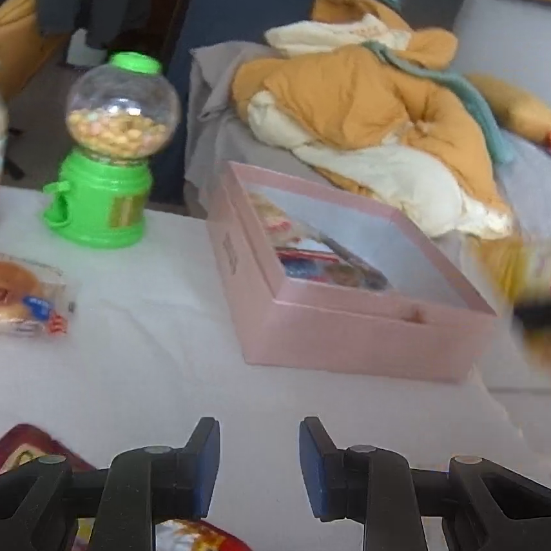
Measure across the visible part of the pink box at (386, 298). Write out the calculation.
True span ~ 23.1 cm
Edge pixels: (215, 255), (494, 325)
Apparent span = sqrt((494 - 215)**2 + (325 - 255)**2) = 288 px
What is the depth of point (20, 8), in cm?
107.4
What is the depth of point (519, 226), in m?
1.028
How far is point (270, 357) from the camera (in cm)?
31.1
